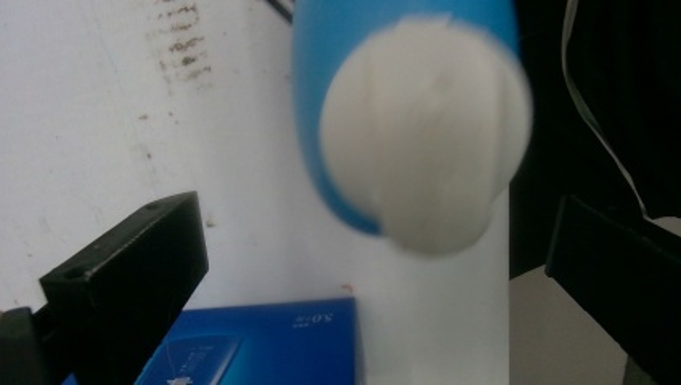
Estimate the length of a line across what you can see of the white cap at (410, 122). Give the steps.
Real size ≈ 2.5 cm
Endpoints: (333, 83), (512, 174)
Size in pixels = √((512 - 333)² + (174 - 83)²) = 201 px
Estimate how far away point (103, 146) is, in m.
0.288
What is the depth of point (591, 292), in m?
0.101
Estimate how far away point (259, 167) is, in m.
0.287
